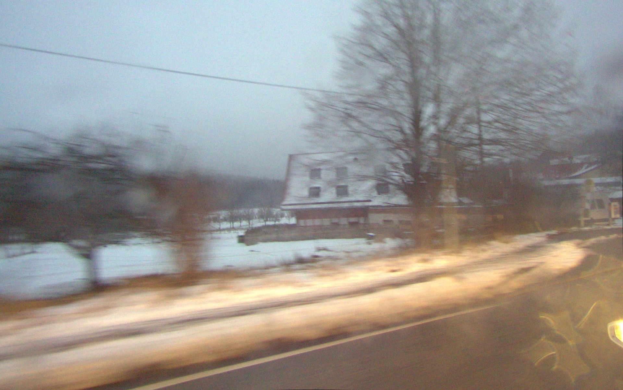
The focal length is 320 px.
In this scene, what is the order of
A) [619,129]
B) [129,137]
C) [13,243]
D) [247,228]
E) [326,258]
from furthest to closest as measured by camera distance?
1. [247,228]
2. [619,129]
3. [326,258]
4. [129,137]
5. [13,243]

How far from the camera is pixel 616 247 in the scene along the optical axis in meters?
12.0

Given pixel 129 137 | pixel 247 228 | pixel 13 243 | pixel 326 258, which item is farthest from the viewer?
pixel 247 228

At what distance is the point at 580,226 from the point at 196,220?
23262mm

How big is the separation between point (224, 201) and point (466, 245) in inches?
301

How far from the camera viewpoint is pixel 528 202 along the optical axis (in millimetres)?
18301

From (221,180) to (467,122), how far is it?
8398mm

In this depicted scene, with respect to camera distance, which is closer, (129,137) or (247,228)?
(129,137)

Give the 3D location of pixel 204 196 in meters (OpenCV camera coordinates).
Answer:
(-2.36, -0.03, 6.91)

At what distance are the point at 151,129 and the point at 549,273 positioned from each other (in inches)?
512

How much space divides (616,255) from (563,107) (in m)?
5.07

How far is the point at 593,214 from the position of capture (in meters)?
23.3

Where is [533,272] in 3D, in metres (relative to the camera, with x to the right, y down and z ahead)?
(5.31, 1.74, 7.71)

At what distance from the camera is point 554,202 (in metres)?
21.8

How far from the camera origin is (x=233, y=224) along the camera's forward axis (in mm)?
6965

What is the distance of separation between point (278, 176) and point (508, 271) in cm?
725

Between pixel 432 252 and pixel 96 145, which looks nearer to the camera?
pixel 432 252

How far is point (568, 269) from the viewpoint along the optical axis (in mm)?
8328

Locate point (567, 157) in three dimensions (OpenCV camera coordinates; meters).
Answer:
(8.49, -1.28, 10.70)

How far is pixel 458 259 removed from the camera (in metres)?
8.83

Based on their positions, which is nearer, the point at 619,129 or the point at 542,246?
the point at 542,246

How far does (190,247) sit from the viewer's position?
660 centimetres

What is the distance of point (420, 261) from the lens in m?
8.45
